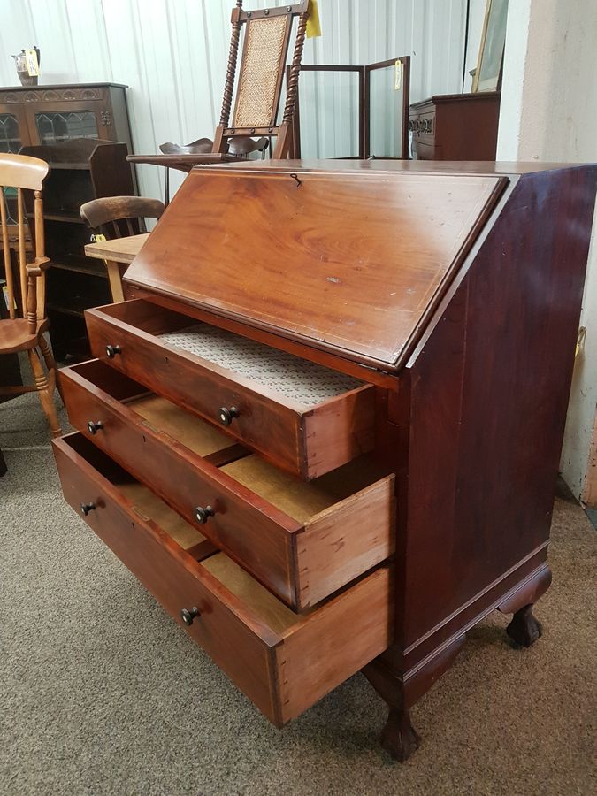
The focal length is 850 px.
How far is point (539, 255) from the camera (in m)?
1.592
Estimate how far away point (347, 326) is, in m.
1.558
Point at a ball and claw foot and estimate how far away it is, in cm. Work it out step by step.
Position in the image: (400, 736)
Opposite edges: (396, 710), (402, 761)
Size in the image = √((402 − 396)² + (761 − 710)²) = 51 px
Real size ≈ 11.0 cm
Distance from the camera = focal length × real size / size in the image = 850 × 11.0 / 51 = 183.3 cm
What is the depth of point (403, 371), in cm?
144.7
